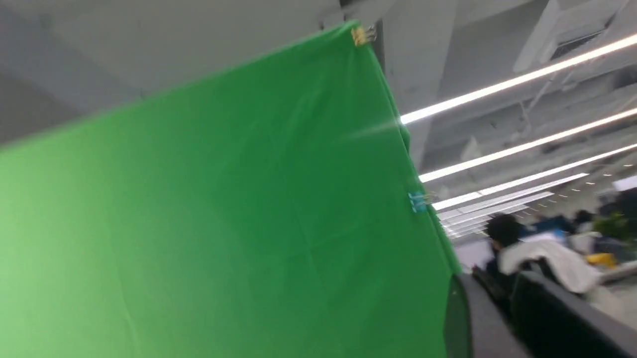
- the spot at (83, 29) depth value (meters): 2.25
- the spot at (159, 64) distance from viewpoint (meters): 2.64
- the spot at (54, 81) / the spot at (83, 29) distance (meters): 0.35
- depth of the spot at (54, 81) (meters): 2.39
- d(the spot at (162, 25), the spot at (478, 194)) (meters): 3.98
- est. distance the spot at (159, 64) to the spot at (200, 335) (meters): 2.26
